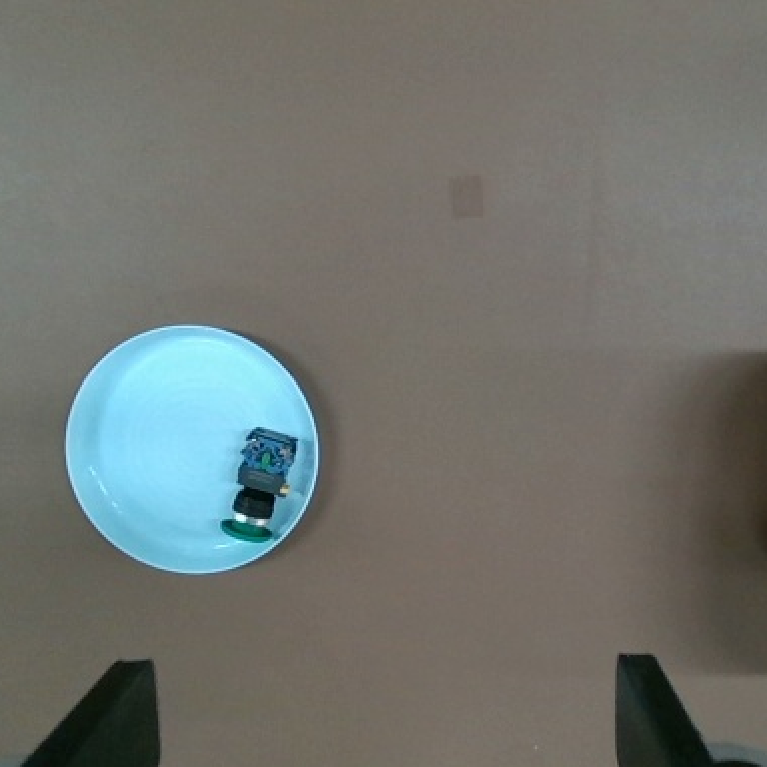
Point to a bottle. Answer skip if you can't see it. skip
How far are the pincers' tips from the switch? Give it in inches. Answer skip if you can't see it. about 16.1 inches
